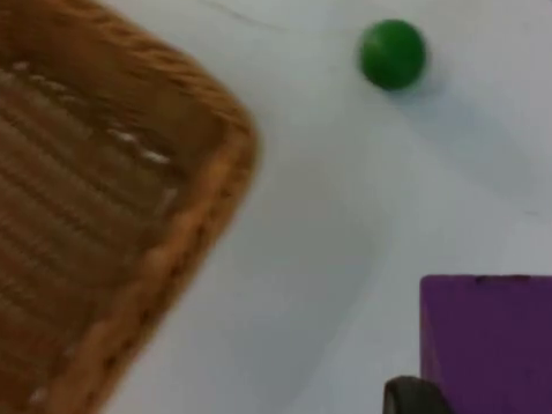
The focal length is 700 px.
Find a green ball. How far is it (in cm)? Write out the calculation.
Pixel: (392, 53)
Opposite edges: (393, 20), (393, 90)
Size in the image = 90 − 20 = 70 px
Actual size ≈ 4.3 cm
Distance = focal length × actual size / size in the image = 700 × 4.3 / 70 = 43.0 cm
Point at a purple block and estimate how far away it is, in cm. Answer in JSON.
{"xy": [519, 381], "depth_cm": 10.9}
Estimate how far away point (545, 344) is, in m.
0.115
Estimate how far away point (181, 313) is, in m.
0.423
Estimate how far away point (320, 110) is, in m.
0.461
